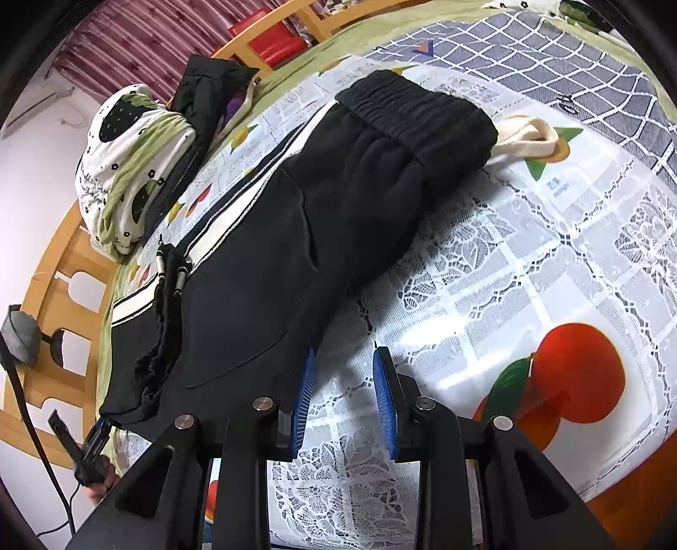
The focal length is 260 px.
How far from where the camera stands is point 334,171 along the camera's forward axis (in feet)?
0.524

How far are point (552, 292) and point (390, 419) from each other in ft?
0.326

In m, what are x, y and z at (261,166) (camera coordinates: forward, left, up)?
(0.261, 0.091, 0.137)

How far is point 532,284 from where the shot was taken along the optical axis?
107 millimetres

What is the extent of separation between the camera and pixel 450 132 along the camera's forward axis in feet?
0.339

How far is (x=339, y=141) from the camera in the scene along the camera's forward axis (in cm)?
15.5

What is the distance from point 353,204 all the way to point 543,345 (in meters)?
0.117

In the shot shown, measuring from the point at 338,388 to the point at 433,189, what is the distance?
0.122 m

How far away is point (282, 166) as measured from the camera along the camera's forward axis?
0.694 ft

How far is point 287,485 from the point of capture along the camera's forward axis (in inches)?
5.17

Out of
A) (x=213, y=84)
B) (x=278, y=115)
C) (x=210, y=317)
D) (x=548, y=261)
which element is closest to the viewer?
(x=548, y=261)

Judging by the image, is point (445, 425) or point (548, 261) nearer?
point (445, 425)

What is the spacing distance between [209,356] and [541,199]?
0.875 feet

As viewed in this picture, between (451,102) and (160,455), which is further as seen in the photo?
(451,102)

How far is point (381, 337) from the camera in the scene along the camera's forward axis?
144mm

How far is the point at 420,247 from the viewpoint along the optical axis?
151mm

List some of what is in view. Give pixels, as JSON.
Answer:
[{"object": "pants", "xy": [321, 228]}]

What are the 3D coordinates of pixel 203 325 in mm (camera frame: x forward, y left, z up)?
(219, 130, -34)
